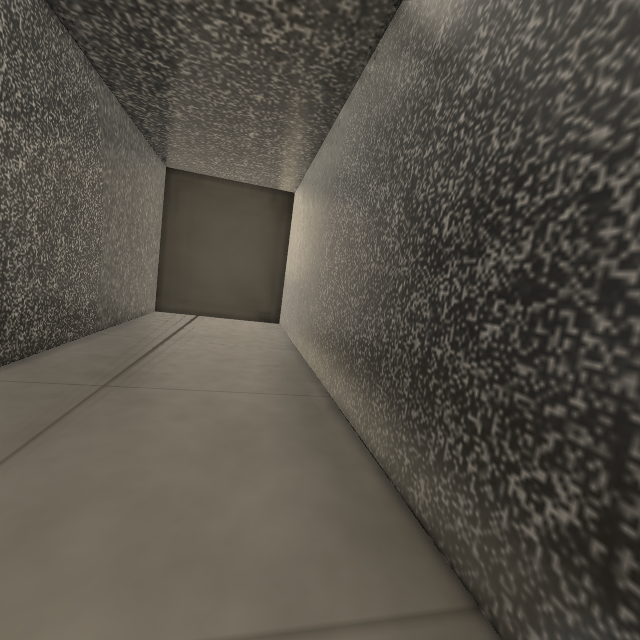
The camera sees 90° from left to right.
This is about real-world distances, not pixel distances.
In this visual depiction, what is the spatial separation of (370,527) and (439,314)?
0.300m

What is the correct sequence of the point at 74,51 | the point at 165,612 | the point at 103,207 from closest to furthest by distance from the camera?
the point at 165,612
the point at 74,51
the point at 103,207

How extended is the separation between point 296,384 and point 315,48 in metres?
0.952

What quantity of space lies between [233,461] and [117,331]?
1.151 metres

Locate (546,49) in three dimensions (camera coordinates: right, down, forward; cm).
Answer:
(22.8, -27.2, 31.8)

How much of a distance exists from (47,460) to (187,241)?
189.7 centimetres

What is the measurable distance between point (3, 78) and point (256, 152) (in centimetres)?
104.2

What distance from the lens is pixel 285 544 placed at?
37.2 centimetres

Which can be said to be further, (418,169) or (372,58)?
(372,58)

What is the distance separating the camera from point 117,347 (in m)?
1.127

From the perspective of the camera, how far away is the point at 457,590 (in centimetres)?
34.1

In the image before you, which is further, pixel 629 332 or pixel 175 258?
pixel 175 258

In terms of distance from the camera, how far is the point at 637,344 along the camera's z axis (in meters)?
0.220

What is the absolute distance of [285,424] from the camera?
0.688m

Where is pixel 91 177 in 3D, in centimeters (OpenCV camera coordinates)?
(-82.9, -51.7, 114.9)

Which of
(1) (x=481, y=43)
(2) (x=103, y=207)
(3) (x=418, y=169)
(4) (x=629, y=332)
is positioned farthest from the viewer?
(2) (x=103, y=207)

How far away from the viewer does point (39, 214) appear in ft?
2.924

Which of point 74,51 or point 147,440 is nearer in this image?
point 147,440

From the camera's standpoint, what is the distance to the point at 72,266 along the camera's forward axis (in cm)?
108.7

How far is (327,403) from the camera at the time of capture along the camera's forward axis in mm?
848

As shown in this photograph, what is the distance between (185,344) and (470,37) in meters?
1.259

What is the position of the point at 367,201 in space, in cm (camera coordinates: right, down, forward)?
(11.7, -29.2, 77.9)

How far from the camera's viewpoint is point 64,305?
1064mm
